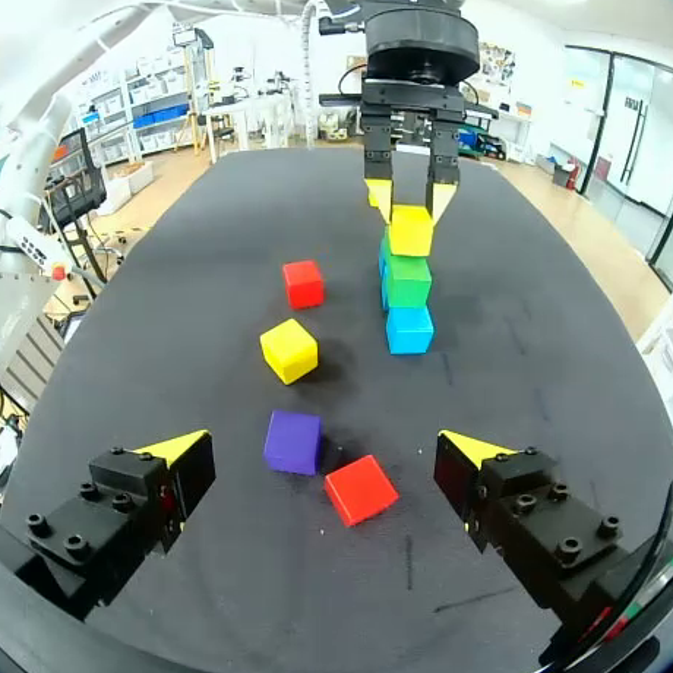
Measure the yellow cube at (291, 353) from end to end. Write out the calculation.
Actual span ≈ 4.1 cm
Opposite edges: (275, 326), (304, 373)
Span in pixels = √((304 - 275)² + (373 - 326)²) = 55 px
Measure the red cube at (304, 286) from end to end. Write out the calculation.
Actual span ≈ 4.2 cm
Opposite edges: (299, 261), (308, 305)
Span in pixels = √((308 - 299)² + (305 - 261)²) = 45 px
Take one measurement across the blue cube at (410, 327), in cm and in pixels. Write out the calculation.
Actual span ≈ 3.6 cm
Opposite edges: (410, 307), (410, 353)
Span in pixels = 353 - 307 = 46 px
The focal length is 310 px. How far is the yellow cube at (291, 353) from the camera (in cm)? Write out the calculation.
Distance from the camera = focal length × actual span / span in pixels = 310 × 4.1 / 55 = 23.1 cm
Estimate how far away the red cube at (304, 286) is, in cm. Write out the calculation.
Distance from the camera = focal length × actual span / span in pixels = 310 × 4.2 / 45 = 28.9 cm
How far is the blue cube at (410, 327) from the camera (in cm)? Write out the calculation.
Distance from the camera = focal length × actual span / span in pixels = 310 × 3.6 / 46 = 24.3 cm
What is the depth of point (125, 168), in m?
2.47
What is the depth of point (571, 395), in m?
0.22
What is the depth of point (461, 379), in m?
0.23
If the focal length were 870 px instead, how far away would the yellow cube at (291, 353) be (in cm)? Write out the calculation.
Distance from the camera = focal length × actual span / span in pixels = 870 × 4.1 / 55 = 64.9 cm
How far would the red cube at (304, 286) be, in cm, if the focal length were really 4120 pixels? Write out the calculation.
Distance from the camera = focal length × actual span / span in pixels = 4120 × 4.2 / 45 = 384.5 cm
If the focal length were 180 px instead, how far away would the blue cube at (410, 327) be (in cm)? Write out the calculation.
Distance from the camera = focal length × actual span / span in pixels = 180 × 3.6 / 46 = 14.1 cm
